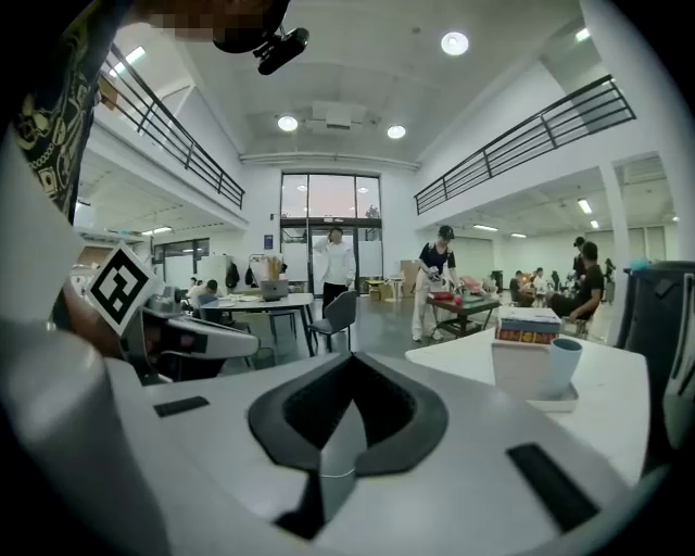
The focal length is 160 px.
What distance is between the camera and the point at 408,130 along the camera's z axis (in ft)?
12.573

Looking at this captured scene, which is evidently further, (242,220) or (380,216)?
(380,216)

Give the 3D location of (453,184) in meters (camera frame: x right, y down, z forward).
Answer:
(2.795, -2.511, 3.764)

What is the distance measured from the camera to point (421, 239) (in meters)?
5.823

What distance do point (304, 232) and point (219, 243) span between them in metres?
2.960

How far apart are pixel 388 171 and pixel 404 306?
4942 millimetres

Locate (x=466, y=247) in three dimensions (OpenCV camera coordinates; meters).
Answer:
(4.376, -1.075, 5.498)

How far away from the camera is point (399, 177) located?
560.3 cm

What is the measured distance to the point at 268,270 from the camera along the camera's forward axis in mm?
4605

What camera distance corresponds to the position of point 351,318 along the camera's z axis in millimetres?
1730

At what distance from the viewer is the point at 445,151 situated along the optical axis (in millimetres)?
3836

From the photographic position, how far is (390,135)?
157.23 inches

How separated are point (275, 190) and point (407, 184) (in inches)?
190.13

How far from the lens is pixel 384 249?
18.642ft

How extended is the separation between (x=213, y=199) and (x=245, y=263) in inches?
89.11

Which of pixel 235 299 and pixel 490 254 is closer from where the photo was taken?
pixel 235 299
